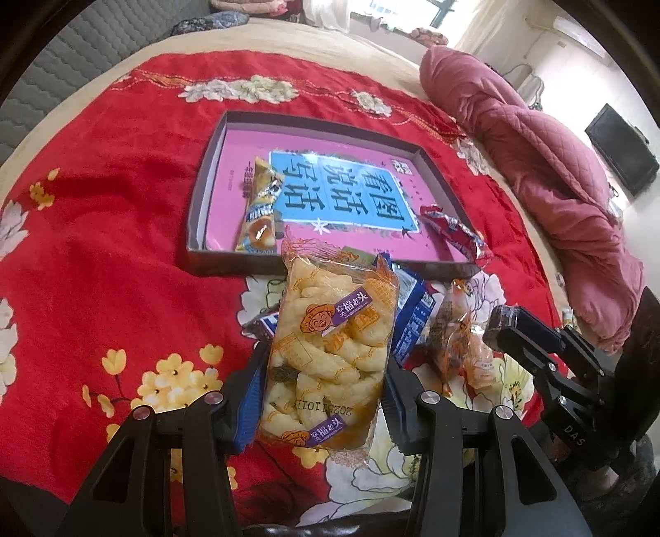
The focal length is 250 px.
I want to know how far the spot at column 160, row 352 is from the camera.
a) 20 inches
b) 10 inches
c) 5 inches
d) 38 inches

c

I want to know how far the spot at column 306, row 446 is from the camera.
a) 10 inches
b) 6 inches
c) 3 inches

c

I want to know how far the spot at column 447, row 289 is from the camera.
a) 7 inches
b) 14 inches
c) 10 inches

c

